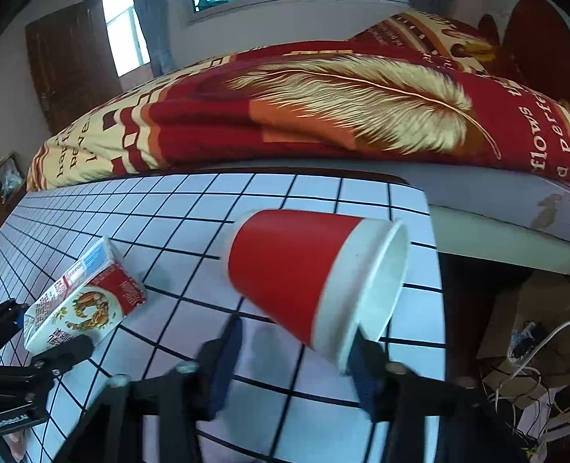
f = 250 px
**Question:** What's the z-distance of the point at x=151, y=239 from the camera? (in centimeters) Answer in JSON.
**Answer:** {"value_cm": 20.8}

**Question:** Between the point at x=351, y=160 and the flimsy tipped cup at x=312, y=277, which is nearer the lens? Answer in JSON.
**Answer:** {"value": "flimsy tipped cup at x=312, y=277"}

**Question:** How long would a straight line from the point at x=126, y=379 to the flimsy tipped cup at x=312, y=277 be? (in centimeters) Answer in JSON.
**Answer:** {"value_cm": 7.9}

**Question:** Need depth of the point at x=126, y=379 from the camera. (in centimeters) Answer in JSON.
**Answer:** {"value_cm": 6.2}

